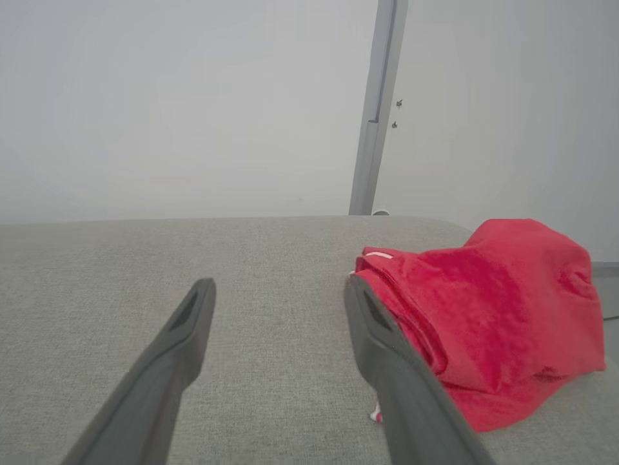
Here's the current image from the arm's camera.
- the post seen at <376, 110> camera distance (inches): 25
- the garment seen at <493, 316> depth estimate (inches): 10
- camera range to point <381, 114> (inches): 25
- point <355, 59> distance to camera (inches): 21
- camera range to point <179, 166> (inches): 22
- point <406, 283> distance from viewpoint (inches): 10
- distance from camera to point <498, 137> (inches): 29
